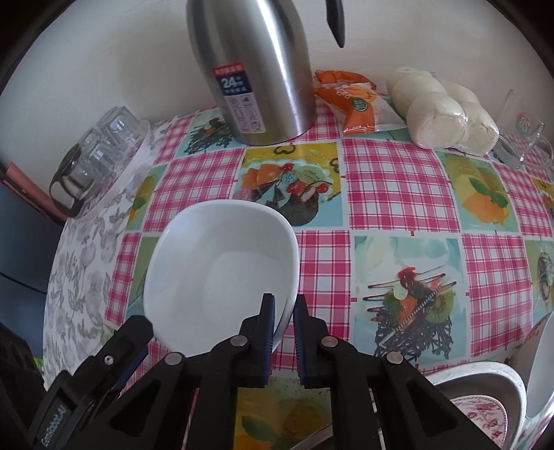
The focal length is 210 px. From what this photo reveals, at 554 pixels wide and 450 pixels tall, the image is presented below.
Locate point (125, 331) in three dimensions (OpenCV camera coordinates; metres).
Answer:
(-0.094, 0.052, 0.095)

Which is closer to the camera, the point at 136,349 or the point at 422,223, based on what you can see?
the point at 136,349

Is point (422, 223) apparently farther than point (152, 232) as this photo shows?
No

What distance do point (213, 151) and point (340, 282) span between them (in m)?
0.236

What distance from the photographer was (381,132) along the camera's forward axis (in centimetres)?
22.2

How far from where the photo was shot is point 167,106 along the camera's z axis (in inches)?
13.20

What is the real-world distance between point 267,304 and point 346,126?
8.14 inches

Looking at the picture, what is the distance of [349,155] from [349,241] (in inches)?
4.12

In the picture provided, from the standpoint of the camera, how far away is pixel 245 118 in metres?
0.212

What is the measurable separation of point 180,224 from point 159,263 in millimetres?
36

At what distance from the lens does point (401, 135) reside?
21.5 cm

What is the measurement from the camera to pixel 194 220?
0.158 metres

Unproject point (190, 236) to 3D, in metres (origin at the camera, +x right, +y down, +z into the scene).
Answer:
(-0.073, -0.006, 0.161)

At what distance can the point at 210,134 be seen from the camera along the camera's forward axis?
11.21 inches

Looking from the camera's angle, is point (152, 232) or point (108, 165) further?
point (108, 165)

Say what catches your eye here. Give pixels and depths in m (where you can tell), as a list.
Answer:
- white bowl (215, 273): 0.175 m
- glass mug (522, 127)
- orange packet (350, 100): 0.198 m
- floral plate (485, 412)
- steel thermos jug (256, 69): 0.154 m
- checked tablecloth (398, 193): 0.187 m

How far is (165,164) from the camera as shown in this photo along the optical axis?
279 mm

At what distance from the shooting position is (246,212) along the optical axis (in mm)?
151
